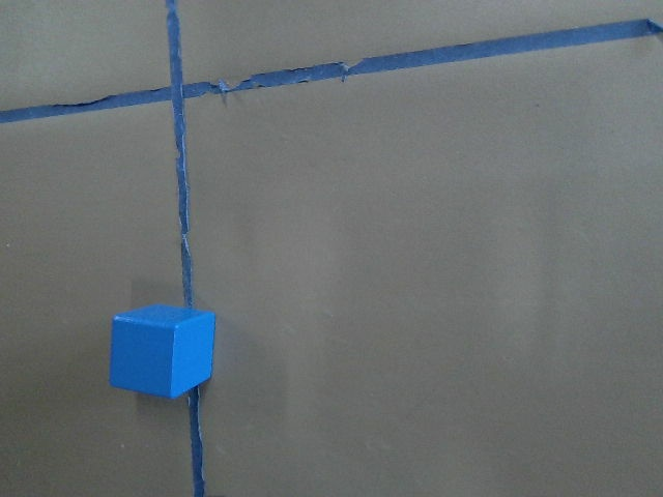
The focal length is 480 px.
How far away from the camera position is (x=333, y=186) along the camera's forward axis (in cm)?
32.5

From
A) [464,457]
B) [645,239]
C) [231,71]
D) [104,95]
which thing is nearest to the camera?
[645,239]

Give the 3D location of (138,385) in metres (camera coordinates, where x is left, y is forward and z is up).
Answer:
(0.127, 0.313, -0.091)

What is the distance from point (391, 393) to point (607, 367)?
13.3 centimetres

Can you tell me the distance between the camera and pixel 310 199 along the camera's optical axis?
12.96 inches

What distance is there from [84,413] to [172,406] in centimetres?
8.2

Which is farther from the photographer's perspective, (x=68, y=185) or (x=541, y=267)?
(x=68, y=185)

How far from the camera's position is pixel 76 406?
1.272 feet

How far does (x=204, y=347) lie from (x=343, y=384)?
10.2 centimetres

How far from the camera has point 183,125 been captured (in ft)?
1.153

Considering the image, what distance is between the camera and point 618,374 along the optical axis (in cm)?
28.6

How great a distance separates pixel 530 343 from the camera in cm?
29.7

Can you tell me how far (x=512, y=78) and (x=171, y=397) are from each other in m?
0.293

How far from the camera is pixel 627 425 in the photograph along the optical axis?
28.6 centimetres

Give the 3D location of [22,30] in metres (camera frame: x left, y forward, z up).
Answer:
(0.251, 0.385, 0.175)

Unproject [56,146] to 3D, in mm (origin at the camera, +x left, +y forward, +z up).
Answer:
(220, 381, 80)

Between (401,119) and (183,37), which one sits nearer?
(401,119)

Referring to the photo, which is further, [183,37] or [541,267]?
[183,37]

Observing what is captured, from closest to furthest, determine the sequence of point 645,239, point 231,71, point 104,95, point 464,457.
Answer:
point 645,239 < point 464,457 < point 231,71 < point 104,95

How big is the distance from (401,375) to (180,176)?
212 mm

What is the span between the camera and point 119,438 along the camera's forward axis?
378 millimetres

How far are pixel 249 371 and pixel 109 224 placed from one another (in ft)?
0.518

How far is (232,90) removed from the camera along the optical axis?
340 millimetres
